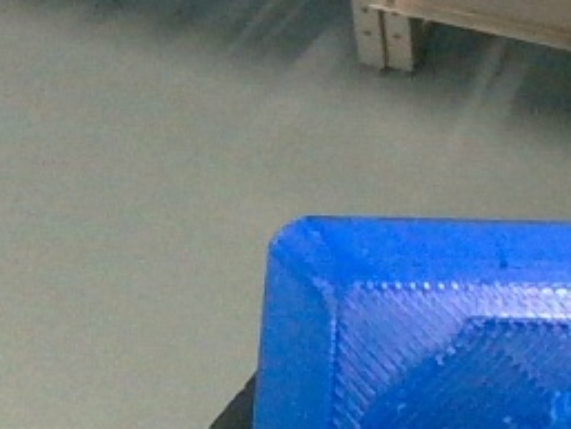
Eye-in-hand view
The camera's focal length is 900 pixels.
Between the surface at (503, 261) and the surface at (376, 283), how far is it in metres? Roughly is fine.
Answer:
Approximately 0.01m.
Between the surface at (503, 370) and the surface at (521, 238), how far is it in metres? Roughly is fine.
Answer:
Approximately 0.01m.
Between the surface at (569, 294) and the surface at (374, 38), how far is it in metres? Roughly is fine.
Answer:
Approximately 1.52m.
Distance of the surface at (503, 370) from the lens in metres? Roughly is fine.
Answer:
Approximately 0.06m.
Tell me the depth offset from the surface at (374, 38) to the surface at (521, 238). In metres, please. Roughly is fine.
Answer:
Approximately -1.48m.
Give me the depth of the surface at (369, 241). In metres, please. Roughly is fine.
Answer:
Approximately 0.07m.
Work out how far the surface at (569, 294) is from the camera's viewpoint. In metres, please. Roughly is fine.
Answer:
Approximately 0.06m.
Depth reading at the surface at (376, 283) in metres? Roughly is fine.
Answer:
Approximately 0.07m.
